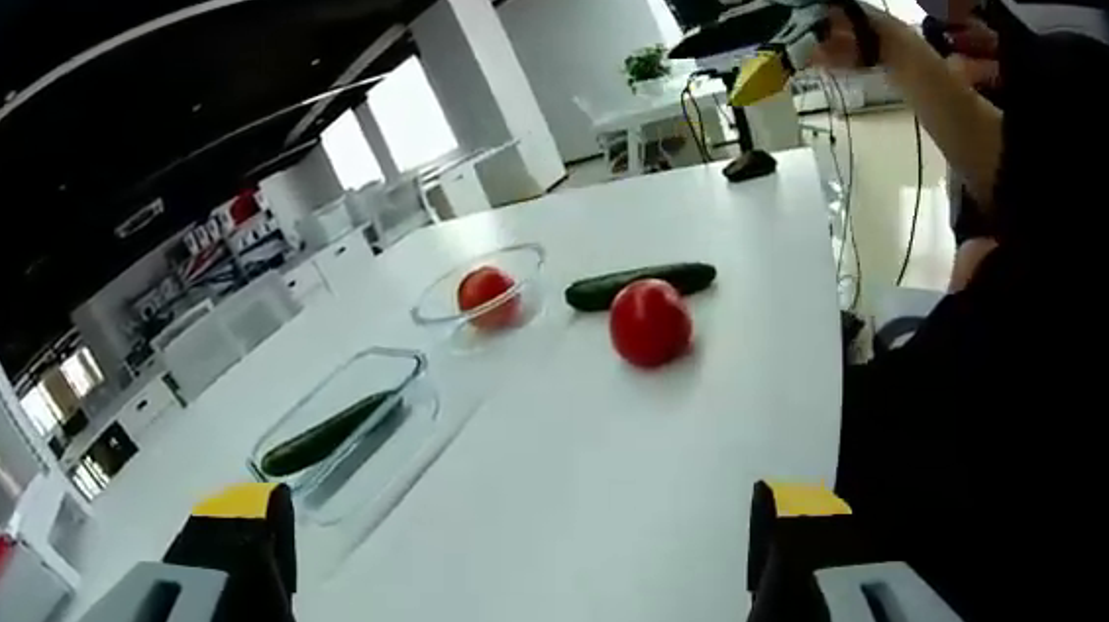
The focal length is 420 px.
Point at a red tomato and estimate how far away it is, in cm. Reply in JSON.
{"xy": [652, 326], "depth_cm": 29.7}
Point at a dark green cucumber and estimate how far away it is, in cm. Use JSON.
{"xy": [595, 293], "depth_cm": 41.5}
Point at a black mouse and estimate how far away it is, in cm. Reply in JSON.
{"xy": [756, 161], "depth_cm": 56.1}
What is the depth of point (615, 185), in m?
0.833
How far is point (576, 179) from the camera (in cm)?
424.7
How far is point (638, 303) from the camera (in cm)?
30.5
